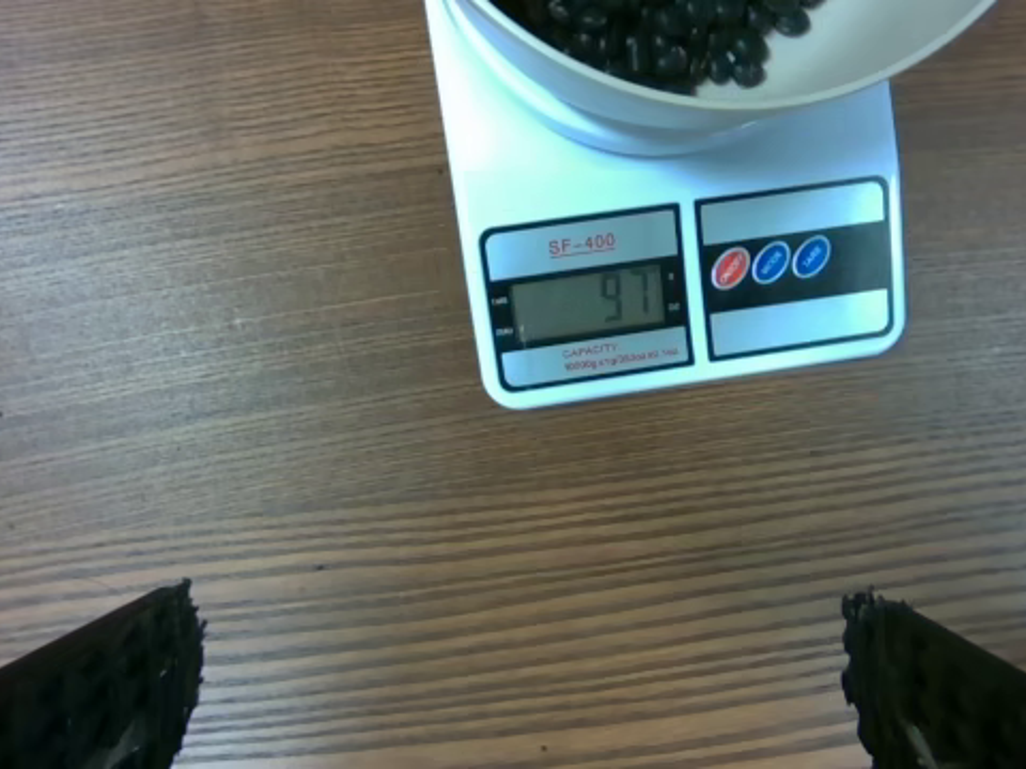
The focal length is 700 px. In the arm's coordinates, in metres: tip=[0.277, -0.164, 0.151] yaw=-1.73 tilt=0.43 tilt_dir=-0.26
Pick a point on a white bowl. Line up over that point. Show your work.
White bowl: at (875, 35)
Where the gripper would land: (515, 464)
Gap right in the image ≈ 0.096 m
Gap up in the image ≈ 0.127 m
Image right, in the arm's axes = (cos(yaw), sin(yaw)) = (cos(-1.73), sin(-1.73)) = (-0.159, -0.987)
Image up, in the arm's axes = (-sin(yaw), cos(yaw)) = (0.987, -0.159)
Move = gap right × image right + gap up × image up = 0.096 × (-0.159, -0.987) + 0.127 × (0.987, -0.159) = (0.110, -0.115) m
Target = tip + move = (0.277, -0.164) + (0.110, -0.115) = (0.387, -0.279) m
Length of the move = √(0.110² + (-0.115)²) = 0.159 m
Already lined up (within 0.02 m)? 0.159 ≥ 0.02, so no
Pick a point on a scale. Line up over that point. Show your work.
Scale: at (687, 257)
Where the gripper would land: (515, 464)
Gap right in the image ≈ 0.058 m
Gap up in the image ≈ 0.074 m
Image right, in the arm's axes = (cos(yaw), sin(yaw)) = (cos(-1.73), sin(-1.73)) = (-0.159, -0.987)
Image up, in the arm's axes = (-sin(yaw), cos(yaw)) = (0.987, -0.159)
Move = gap right × image right + gap up × image up = 0.058 × (-0.159, -0.987) + 0.074 × (0.987, -0.159) = (0.064, -0.069) m
Target = tip + move = (0.277, -0.164) + (0.064, -0.069) = (0.341, -0.233) m
Length of the move = √(0.064² + (-0.069)²) = 0.094 m
Already lined up (within 0.02 m)? 0.094 ≥ 0.02, so no
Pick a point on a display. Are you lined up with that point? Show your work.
Display: at (610, 300)
Where the gripper would land: (515, 464)
Gap right in the image ≈ 0.032 m
Gap up in the image ≈ 0.059 m
Image right, in the arm's axes = (cos(yaw), sin(yaw)) = (cos(-1.73), sin(-1.73)) = (-0.159, -0.987)
Image up, in the arm's axes = (-sin(yaw), cos(yaw)) = (0.987, -0.159)
Move = gap right × image right + gap up × image up = 0.032 × (-0.159, -0.987) + 0.059 × (0.987, -0.159) = (0.053, -0.041) m
Target = tip + move = (0.277, -0.164) + (0.053, -0.041) = (0.330, -0.205) m
Length of the move = √(0.053² + (-0.041)²) = 0.067 m
Lined up (within 0.02 m)? 0.067 ≥ 0.02, so no
